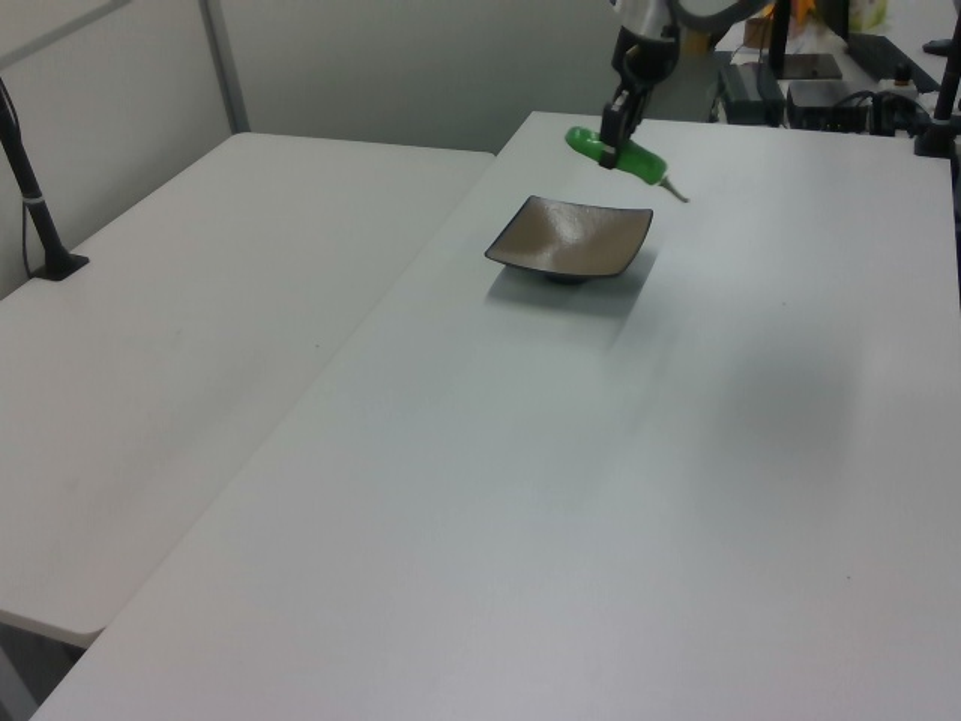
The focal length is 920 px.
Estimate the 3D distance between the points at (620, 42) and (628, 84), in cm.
5.1
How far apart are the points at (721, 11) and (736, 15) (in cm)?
1.7
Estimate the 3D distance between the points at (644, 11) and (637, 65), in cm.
6.6
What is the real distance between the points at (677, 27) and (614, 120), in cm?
13.0
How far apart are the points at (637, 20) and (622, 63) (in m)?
0.059
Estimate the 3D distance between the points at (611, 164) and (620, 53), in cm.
14.9
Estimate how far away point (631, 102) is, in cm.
115.1
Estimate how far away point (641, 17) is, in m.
1.081
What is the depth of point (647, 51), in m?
1.106
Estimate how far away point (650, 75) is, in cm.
112.6
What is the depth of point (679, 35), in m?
1.094
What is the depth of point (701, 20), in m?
0.962
